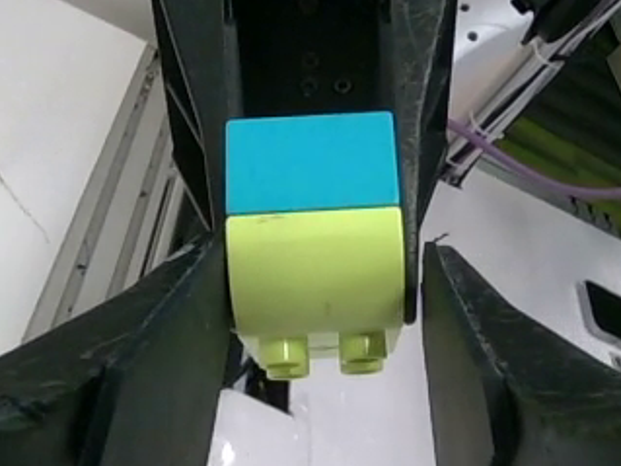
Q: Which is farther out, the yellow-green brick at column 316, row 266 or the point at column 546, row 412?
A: The yellow-green brick at column 316, row 266.
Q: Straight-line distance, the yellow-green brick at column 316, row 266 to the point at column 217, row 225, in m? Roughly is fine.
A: 0.04 meters.
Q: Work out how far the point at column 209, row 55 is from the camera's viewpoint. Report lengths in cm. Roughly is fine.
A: 17 centimeters.
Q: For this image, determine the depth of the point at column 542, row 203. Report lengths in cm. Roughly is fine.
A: 95 centimeters.
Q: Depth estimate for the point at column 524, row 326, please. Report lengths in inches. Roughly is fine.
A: 4 inches.
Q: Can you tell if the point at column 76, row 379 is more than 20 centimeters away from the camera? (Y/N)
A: N.
